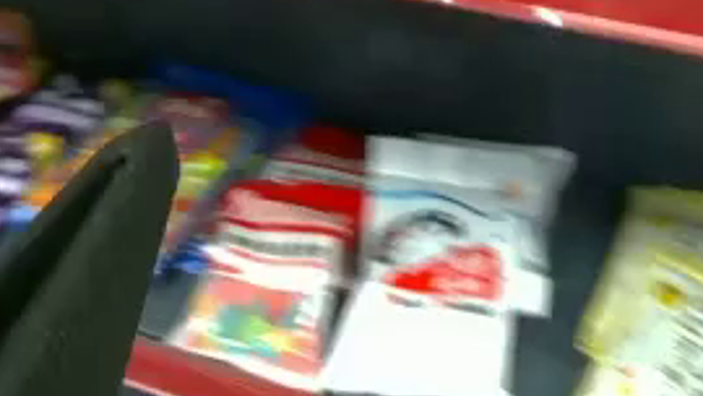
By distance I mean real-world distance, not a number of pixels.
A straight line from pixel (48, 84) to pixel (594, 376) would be 25.4 in long.
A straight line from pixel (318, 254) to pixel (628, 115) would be 11.4 in long.
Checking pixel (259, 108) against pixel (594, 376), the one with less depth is pixel (594, 376).
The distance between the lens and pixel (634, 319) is 25.3 in.
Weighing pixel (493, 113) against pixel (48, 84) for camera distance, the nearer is pixel (493, 113).
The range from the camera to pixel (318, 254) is 27.4 in.
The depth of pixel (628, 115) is 28.3 in.
